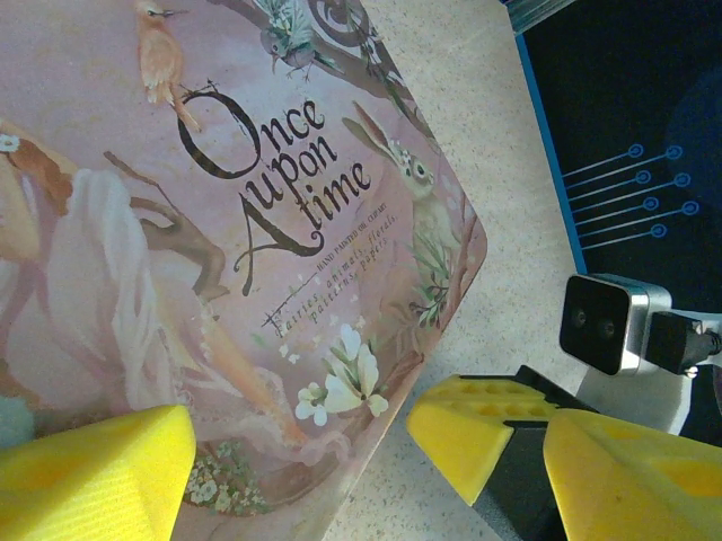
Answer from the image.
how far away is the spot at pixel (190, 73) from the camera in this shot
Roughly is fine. 5 inches
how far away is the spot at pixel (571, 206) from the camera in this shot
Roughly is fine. 25 inches
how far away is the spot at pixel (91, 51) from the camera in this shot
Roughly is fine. 4 inches
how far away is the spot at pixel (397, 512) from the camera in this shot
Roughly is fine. 10 inches
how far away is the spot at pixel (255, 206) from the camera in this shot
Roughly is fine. 5 inches
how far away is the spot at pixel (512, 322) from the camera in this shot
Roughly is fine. 16 inches
